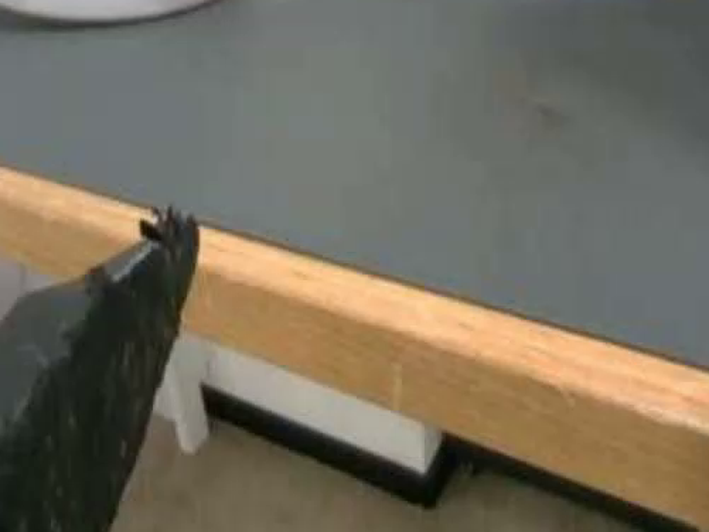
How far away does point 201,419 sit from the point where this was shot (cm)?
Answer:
I'd say 143.3 cm.
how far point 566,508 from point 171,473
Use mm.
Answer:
That's roughly 732 mm.
